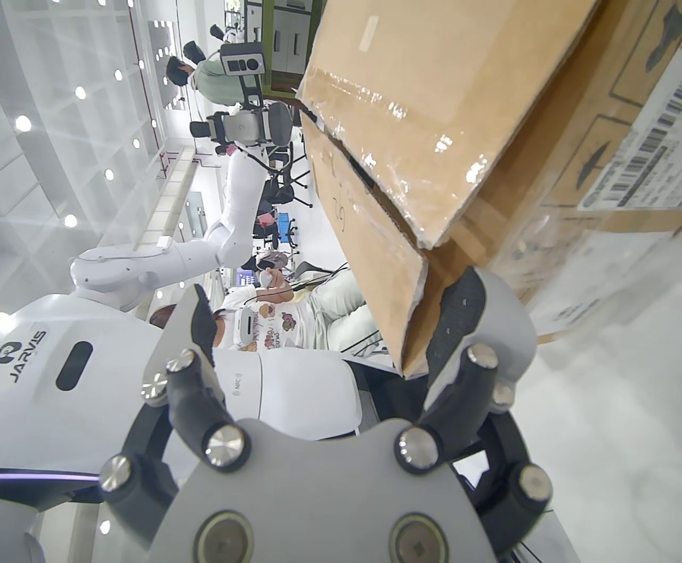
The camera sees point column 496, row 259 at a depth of 4.4 inches.
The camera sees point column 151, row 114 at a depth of 205.8 inches.
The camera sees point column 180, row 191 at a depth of 218.7 inches.
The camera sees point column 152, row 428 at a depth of 2.6 inches.
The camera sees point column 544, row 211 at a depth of 3.8 inches.
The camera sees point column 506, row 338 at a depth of 3.0 inches.
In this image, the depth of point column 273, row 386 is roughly 17.3 inches.
